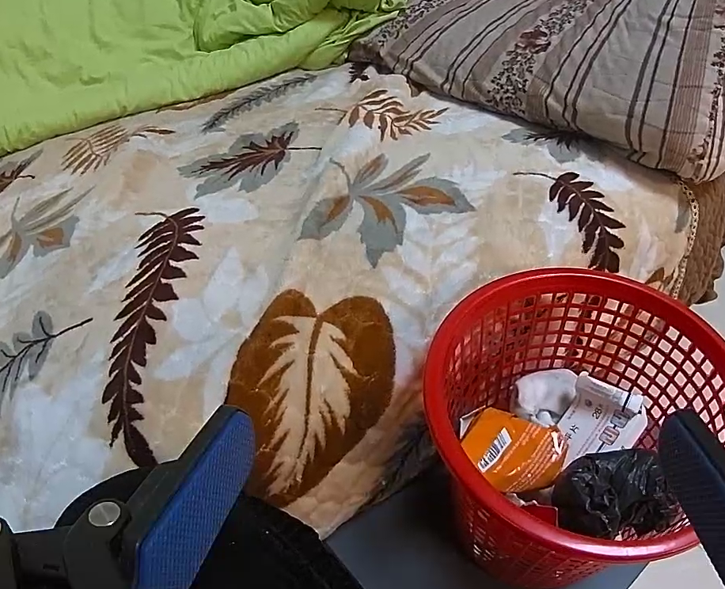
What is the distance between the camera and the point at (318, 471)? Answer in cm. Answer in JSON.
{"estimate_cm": 29.2}
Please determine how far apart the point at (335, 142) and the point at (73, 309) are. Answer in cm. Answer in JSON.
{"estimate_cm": 30.5}
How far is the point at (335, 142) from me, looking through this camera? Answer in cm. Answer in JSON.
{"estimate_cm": 48.7}
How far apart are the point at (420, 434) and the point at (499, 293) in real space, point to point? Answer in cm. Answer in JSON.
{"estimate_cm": 11.1}
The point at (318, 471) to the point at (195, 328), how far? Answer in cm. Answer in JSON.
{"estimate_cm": 11.8}
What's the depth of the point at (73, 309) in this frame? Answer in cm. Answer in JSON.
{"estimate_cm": 31.2}
